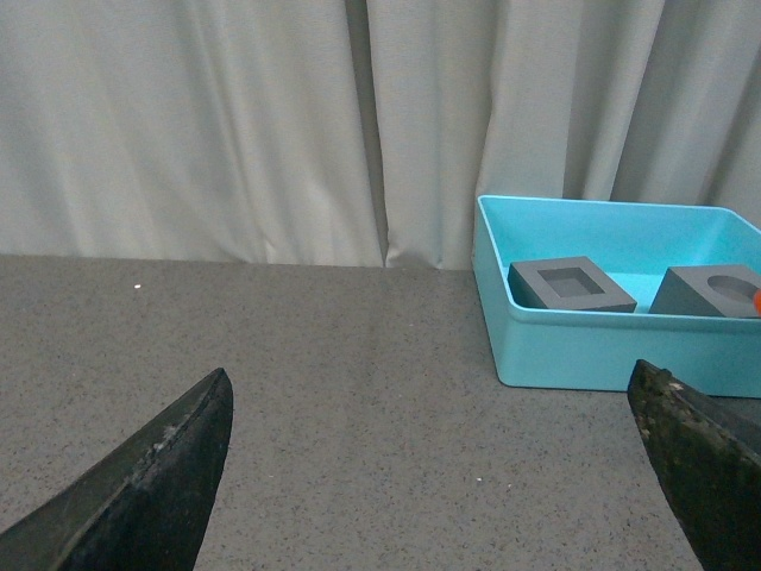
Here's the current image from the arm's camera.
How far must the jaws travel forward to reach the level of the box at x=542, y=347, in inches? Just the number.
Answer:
10.6
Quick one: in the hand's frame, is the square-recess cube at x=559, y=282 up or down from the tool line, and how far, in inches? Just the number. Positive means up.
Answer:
-6.7
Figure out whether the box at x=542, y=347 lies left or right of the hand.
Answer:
right
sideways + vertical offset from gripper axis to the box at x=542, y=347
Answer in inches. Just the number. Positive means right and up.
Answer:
[5.4, -7.5]
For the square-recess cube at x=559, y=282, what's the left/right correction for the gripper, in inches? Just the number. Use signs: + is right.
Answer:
7.0
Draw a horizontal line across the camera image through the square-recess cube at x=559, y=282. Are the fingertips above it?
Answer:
no
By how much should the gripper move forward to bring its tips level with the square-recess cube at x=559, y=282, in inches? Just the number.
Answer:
14.0
